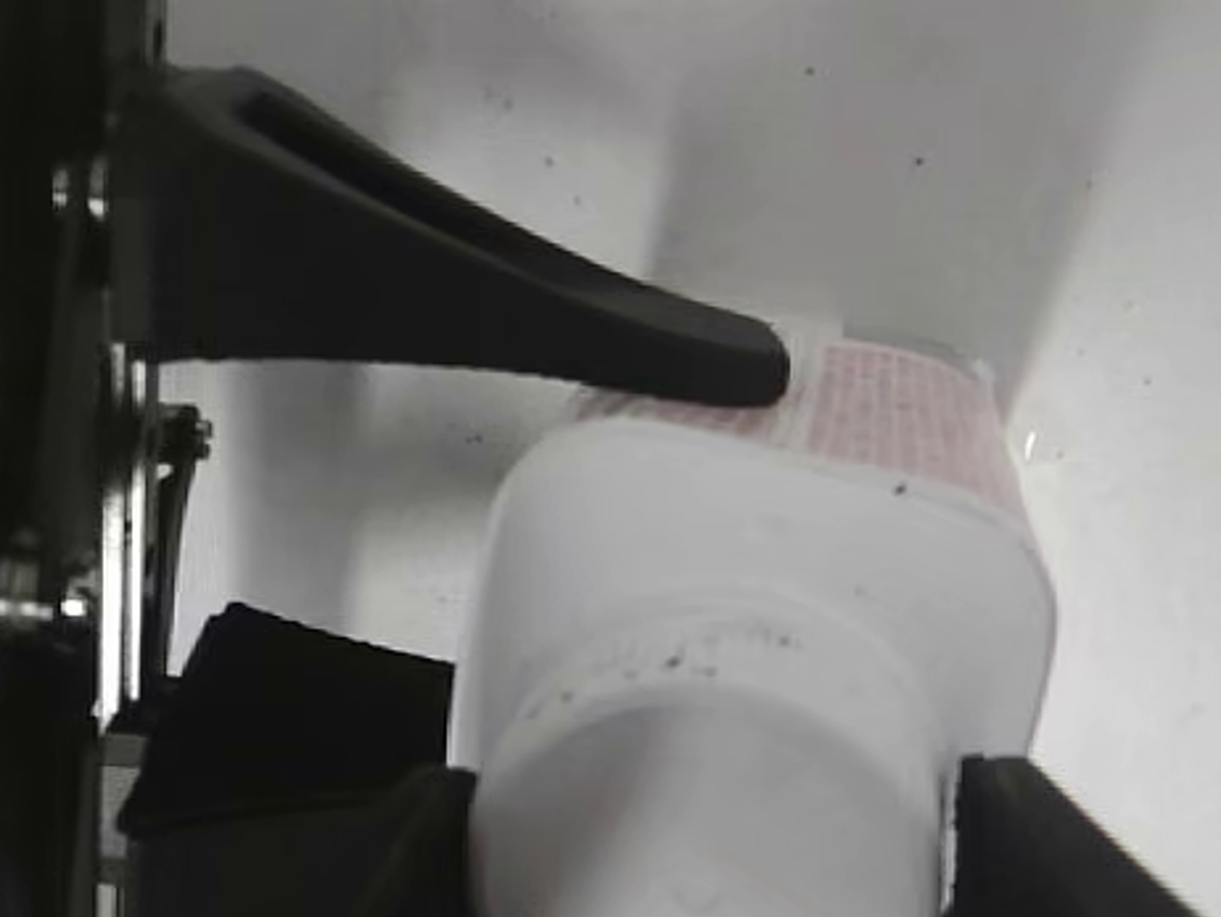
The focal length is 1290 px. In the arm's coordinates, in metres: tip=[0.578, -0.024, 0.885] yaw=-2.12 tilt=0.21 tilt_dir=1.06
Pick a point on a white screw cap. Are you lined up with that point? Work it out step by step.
White screw cap: pixel (706, 886)
Going straight down, the gripper lands at: (720, 858)
Gap right in the image ≈ 0.001 m
Gap up in the image ≈ 0.009 m (measured parallel to the ground, though from here the point appears below the landing spot)
Image right, in the arm's axes = (cos(yaw), sin(yaw)) = (cos(-2.12), sin(-2.12)) = (-0.522, -0.853)
Image up, in the arm's axes = (-sin(yaw), cos(yaw)) = (0.853, -0.522)
Move = gap right * image right + gap up * image up = 0.001 * (-0.522, -0.853) + 0.009 * (0.853, -0.522) = (0.007, -0.006) m
Goal = tip + move = (0.578, -0.024) + (0.007, -0.006) = (0.585, -0.030) m
Distance to move = sqrt(0.007^2 + (-0.006)^2) = 0.009 m
Lined up (within 0.02 m)? 0.009 < 0.02, so yes
